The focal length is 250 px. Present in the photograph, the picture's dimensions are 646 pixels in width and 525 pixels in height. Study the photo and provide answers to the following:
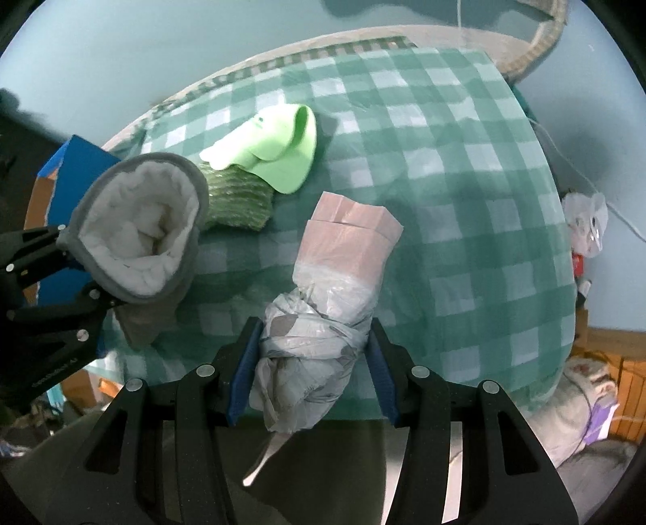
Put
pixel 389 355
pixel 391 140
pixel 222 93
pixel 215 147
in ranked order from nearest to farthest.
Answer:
pixel 389 355
pixel 391 140
pixel 215 147
pixel 222 93

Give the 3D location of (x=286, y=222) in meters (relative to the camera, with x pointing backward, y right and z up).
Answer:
(-0.215, -0.023, 0.034)

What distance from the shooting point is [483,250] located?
6.87 inches

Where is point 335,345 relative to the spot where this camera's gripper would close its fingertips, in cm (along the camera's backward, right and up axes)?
(4.0, 0.7, 0.5)

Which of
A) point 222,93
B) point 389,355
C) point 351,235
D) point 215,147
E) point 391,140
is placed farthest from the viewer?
point 222,93

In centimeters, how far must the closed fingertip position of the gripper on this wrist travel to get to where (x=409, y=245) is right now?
11.0

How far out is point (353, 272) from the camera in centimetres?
9.8

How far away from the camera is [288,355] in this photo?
91 millimetres

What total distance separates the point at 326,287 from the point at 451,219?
0.480ft

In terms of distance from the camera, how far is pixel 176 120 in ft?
0.896

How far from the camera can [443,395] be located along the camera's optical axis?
2.34 inches

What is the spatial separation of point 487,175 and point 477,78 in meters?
0.140

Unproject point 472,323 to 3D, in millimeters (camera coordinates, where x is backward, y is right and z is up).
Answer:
(-169, 131, -51)

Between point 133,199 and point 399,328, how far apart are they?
207 mm

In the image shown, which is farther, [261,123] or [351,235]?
[261,123]

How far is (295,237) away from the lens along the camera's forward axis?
8.33 inches

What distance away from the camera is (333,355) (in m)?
0.089

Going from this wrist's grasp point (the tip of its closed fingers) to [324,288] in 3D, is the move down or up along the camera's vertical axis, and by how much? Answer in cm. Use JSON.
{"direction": "up", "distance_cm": 2.6}

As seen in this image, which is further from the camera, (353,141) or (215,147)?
(215,147)

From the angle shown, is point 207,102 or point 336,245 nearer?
point 336,245

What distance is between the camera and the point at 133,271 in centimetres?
11.0

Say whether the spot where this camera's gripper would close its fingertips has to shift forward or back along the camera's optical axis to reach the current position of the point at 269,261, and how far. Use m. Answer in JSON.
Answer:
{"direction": "forward", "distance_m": 0.084}

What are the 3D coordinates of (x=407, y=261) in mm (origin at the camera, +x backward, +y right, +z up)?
(-189, 75, 0)

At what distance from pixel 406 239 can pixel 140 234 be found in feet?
0.637

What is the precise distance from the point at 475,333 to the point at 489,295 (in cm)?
3.3

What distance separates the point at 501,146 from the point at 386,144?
0.125 meters

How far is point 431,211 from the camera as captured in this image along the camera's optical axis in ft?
0.621
